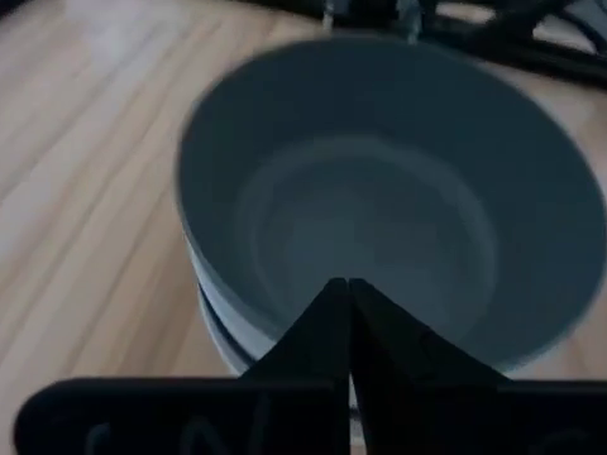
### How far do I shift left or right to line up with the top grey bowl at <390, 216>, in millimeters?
Approximately 28 millimeters right.

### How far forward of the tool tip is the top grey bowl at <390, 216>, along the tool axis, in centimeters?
About 10.6 centimeters along the axis.

